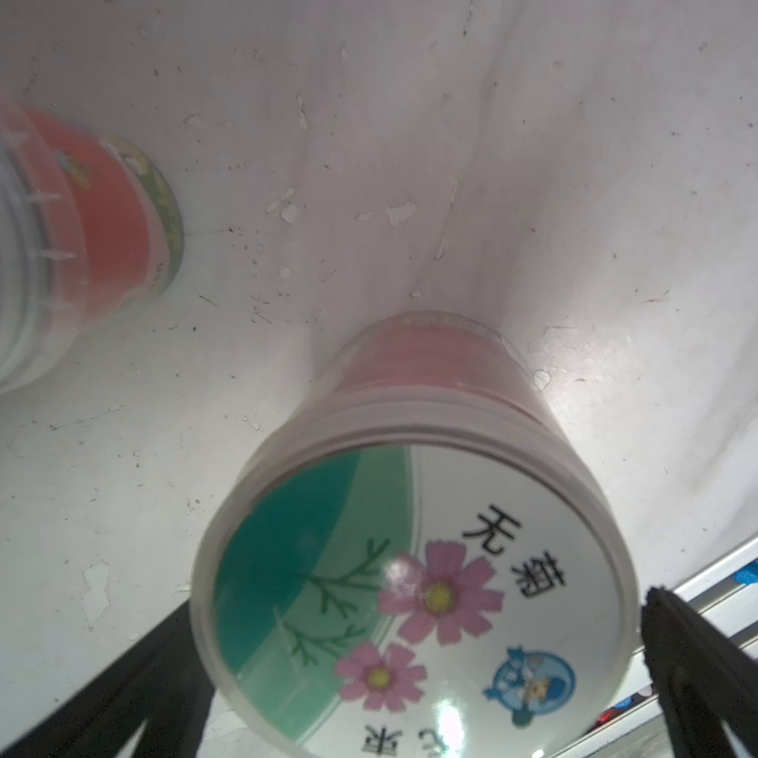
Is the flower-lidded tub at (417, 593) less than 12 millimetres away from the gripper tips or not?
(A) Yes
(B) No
B
